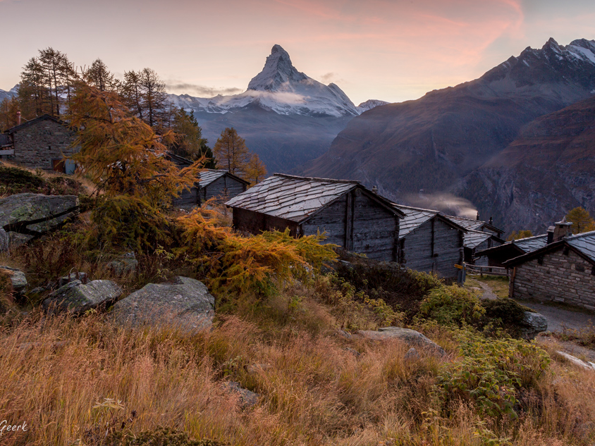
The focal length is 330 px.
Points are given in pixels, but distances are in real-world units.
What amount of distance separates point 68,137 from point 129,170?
2833cm

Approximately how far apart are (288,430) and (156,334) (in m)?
2.31

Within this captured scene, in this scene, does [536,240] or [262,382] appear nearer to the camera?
[262,382]

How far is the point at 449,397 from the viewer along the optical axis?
187 inches

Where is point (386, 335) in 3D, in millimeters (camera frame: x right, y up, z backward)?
(1957, -2481, -7362)

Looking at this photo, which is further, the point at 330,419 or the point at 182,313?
the point at 182,313

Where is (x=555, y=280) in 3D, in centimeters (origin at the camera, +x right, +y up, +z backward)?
(1754, -389, -2296)

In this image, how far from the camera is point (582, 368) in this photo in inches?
355

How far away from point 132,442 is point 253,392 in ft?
5.96

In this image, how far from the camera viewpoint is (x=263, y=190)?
20443 mm

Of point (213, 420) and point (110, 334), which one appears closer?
point (213, 420)

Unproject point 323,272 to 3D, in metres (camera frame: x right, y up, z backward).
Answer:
(1.02, -1.91, -12.90)

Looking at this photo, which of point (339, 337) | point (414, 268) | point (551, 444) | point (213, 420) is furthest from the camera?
point (414, 268)

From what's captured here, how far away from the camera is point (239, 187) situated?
38666 mm

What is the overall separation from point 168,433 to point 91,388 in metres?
0.97

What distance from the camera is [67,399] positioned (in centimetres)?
274

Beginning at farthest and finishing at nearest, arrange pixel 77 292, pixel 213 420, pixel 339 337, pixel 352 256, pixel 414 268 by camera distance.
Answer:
pixel 414 268, pixel 352 256, pixel 339 337, pixel 77 292, pixel 213 420

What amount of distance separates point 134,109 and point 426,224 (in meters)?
42.6

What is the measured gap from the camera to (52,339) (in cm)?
385

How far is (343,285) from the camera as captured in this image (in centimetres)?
1129

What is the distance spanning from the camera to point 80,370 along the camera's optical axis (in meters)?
3.17

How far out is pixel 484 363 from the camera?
17.1 feet

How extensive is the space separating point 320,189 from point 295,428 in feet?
47.9
